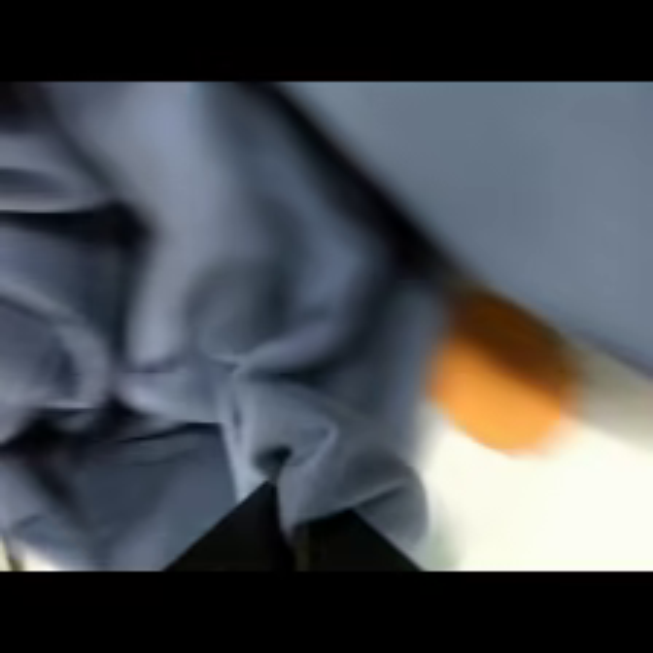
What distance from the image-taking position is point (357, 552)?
13.9cm

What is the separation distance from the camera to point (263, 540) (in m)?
0.146

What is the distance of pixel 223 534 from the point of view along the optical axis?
0.148 m

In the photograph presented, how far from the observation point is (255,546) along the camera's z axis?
143 millimetres

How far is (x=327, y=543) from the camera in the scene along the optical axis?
0.145 m
